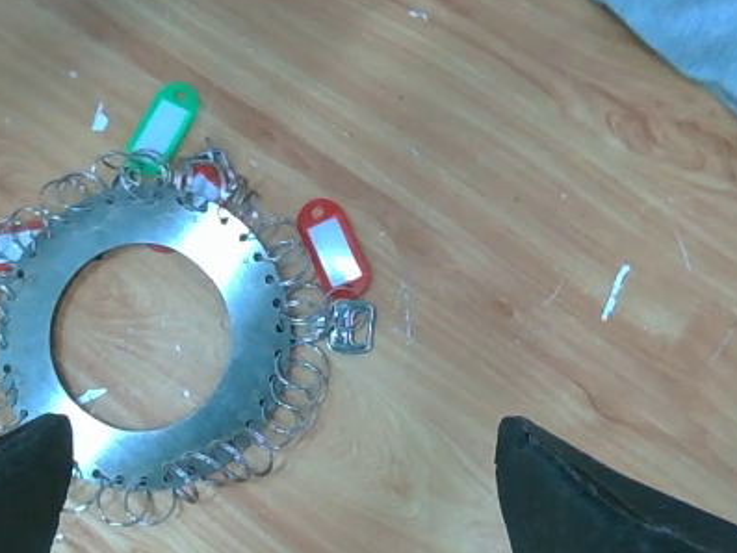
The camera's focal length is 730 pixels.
To bring the tool in line with the green tag @ 162,130, nudge it left.
The gap between the jaw tips and the red tag @ 344,271 is about 18 centimetres.
The along-axis distance from the fingertips to the green tag @ 162,130 works out to 22 centimetres.
